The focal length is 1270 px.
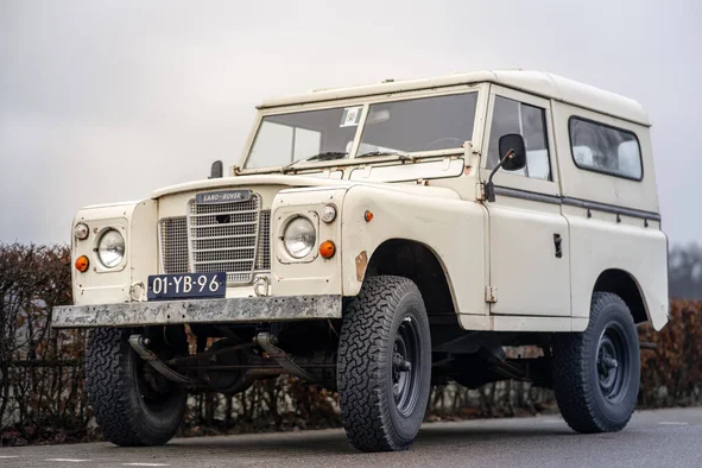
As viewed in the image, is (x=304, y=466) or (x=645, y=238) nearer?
(x=304, y=466)

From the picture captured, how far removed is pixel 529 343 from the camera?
33.8ft

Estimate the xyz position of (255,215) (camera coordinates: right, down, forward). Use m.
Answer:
(-0.61, -0.12, 8.11)

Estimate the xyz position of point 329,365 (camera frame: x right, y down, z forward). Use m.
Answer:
(-0.13, 0.82, 7.92)

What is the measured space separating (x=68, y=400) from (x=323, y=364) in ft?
9.08

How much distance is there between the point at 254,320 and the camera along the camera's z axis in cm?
759

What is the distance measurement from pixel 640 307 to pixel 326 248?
183 inches

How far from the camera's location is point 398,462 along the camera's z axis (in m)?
7.15

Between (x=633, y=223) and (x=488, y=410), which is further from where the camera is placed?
(x=488, y=410)

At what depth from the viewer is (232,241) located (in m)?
8.20

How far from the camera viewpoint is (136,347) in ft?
27.2

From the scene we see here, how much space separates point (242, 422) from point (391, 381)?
380cm

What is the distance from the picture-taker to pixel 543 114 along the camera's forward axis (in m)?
10.1

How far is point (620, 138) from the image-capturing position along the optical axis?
11.2m

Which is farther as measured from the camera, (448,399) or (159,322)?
(448,399)

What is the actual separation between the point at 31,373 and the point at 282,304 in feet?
9.78

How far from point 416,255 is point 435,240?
354 mm

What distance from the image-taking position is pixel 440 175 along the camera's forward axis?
9001mm

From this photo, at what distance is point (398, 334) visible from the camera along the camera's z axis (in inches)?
315

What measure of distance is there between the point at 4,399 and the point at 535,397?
7.23 metres

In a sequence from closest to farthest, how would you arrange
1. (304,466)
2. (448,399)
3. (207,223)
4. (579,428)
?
(304,466), (207,223), (579,428), (448,399)

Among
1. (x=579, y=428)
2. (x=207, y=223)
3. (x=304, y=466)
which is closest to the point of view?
(x=304, y=466)

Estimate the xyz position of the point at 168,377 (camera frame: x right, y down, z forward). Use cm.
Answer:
(-125, 98, 863)
